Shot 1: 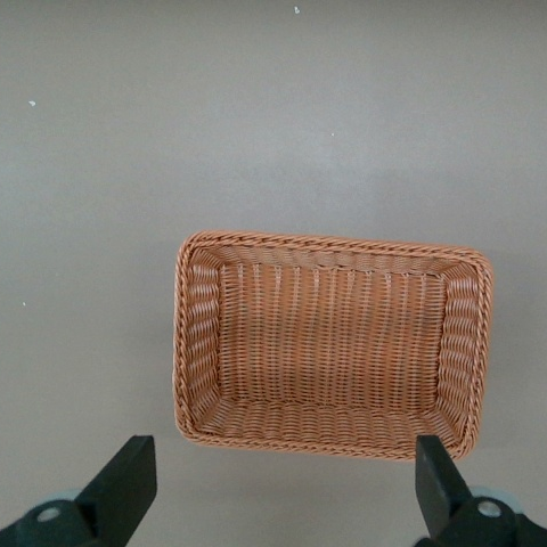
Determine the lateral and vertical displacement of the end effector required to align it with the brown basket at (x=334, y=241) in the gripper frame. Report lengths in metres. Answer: right by 0.031, up by 0.075
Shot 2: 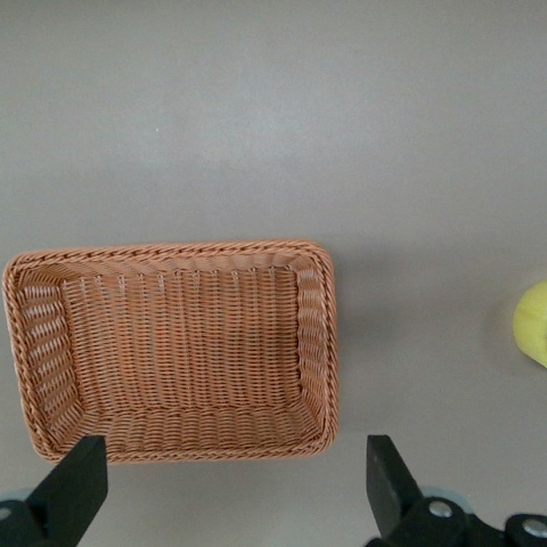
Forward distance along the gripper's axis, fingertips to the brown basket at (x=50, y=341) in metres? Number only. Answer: 0.330
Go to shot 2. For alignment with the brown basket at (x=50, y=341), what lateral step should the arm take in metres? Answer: left by 0.233
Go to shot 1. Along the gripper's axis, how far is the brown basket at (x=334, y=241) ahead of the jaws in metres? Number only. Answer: 0.315
